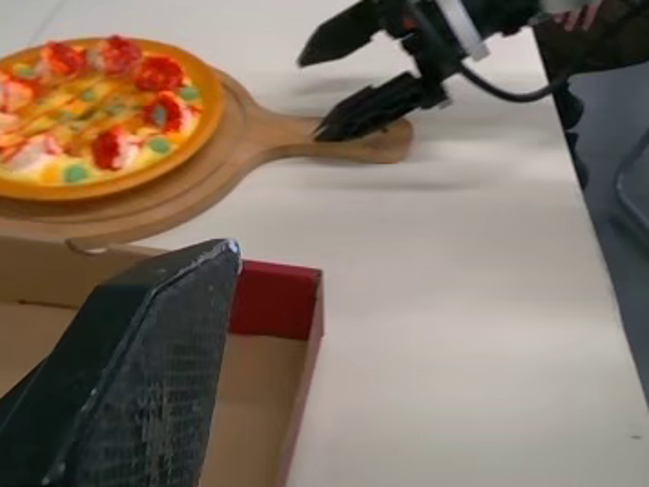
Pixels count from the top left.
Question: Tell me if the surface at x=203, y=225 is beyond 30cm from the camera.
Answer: Yes.

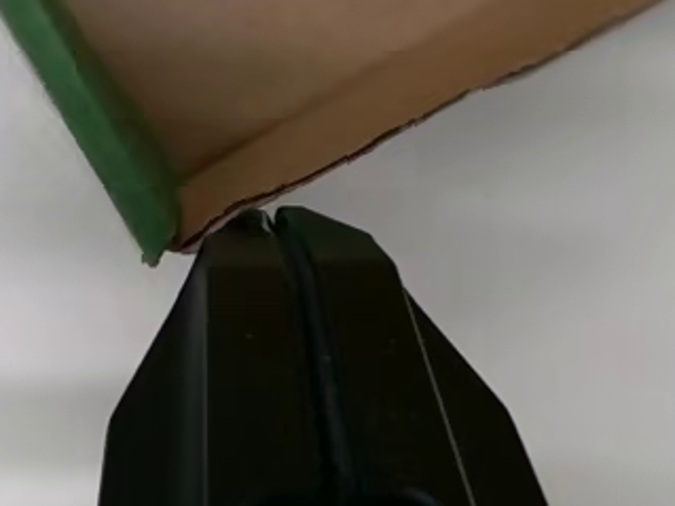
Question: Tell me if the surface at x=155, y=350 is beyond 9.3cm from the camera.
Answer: No.

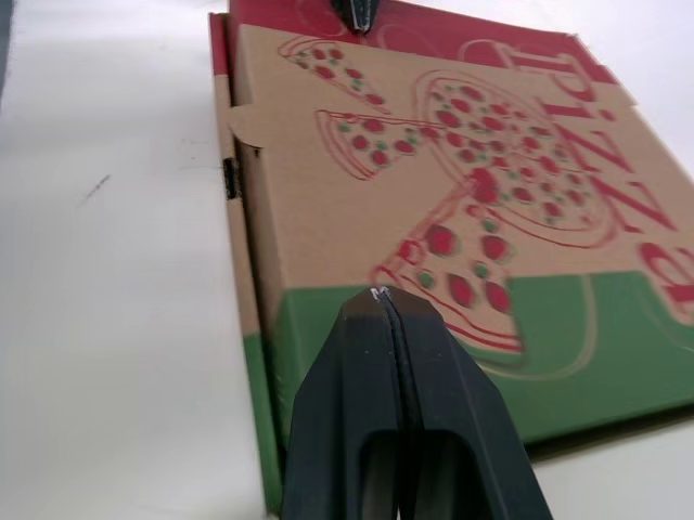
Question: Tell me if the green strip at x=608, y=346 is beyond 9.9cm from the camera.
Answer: Yes.

